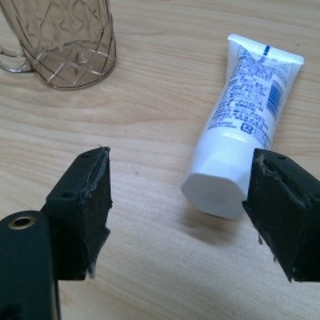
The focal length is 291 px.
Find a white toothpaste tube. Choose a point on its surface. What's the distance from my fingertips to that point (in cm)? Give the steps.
Where the fingertips would meet: at (179, 176), depth ~ 11.2 cm
White toothpaste tube: at (244, 114), depth ~ 15.4 cm
Forward = object depth - fingertip depth = 15.4 - 11.2 = 4.2 cm
Right of the fingertips ~ 3.8 cm
Down from the fingertips ~ -3.1 cm
Distance = sqrt(forward**2 + right**2 + down**2) = sqrt(4.2**2 + 3.8**2 + (-3.1)**2) = 6.5 cm
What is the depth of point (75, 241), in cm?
7.3
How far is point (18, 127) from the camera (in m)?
0.21
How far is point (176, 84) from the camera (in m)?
0.23
